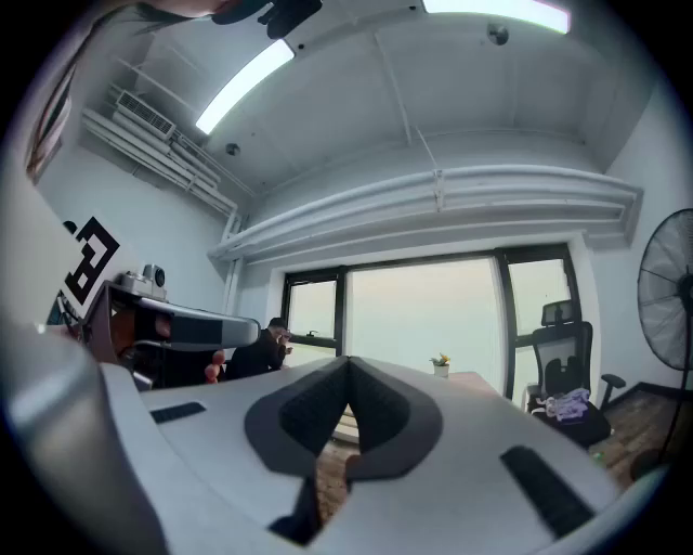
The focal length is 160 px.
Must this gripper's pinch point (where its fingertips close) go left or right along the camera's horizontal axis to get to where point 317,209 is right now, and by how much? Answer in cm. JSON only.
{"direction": "left", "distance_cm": 25.2}

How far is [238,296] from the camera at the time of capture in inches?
90.59

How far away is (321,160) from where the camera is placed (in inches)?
82.09

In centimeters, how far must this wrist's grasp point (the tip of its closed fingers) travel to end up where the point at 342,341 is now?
174.8

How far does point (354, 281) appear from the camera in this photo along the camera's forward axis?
77.45 inches

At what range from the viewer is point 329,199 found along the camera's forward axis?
48.64 inches

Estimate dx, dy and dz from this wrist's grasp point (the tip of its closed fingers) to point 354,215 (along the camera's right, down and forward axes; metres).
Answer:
(0.056, -0.577, 1.255)

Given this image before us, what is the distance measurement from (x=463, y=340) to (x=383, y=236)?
1282 millimetres

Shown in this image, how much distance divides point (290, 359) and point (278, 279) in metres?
1.124

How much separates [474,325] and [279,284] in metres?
2.400

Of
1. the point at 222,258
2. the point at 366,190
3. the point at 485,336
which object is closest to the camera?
the point at 366,190

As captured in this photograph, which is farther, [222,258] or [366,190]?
[222,258]

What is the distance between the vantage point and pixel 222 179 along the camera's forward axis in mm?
2115

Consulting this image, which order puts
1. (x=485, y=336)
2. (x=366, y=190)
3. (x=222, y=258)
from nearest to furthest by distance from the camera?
(x=366, y=190) → (x=485, y=336) → (x=222, y=258)

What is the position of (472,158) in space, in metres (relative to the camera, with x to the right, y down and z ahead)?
(1.312, -1.243, 1.268)

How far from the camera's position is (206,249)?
209.2 centimetres

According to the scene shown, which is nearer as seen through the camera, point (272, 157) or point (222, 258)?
point (272, 157)

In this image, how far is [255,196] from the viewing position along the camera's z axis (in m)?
2.704

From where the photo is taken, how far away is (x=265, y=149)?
6.011 ft

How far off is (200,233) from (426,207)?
9.997 feet

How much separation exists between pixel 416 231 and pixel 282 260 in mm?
1680

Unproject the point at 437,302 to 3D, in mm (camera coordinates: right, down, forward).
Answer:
(893, 272, 1517)

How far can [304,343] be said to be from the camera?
1966 millimetres

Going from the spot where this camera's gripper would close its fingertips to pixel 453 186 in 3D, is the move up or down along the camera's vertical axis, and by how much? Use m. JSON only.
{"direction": "up", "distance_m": 0.709}

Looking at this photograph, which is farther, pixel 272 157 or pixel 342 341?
pixel 272 157

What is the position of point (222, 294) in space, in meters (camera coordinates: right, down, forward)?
(-2.051, 0.298, 2.268)

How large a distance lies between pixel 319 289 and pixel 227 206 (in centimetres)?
204.5
